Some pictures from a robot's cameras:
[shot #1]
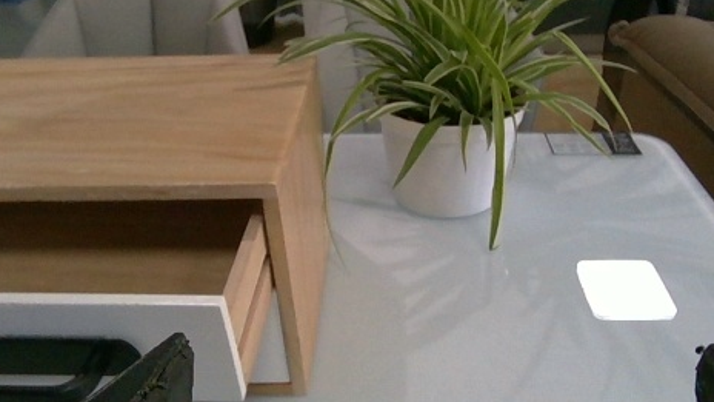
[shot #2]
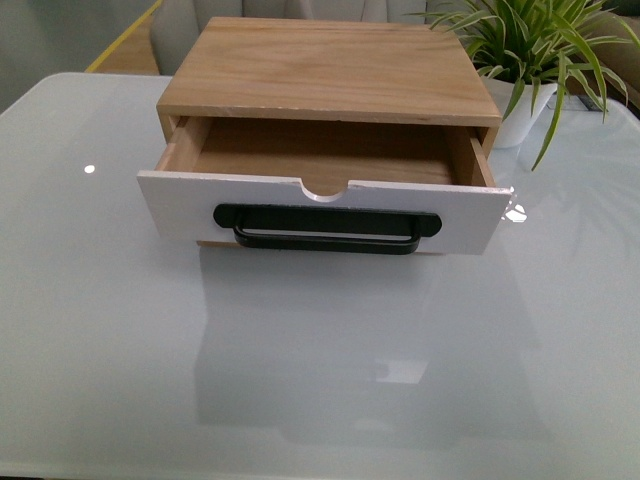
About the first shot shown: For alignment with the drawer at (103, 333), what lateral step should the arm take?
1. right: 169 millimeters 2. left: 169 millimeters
2

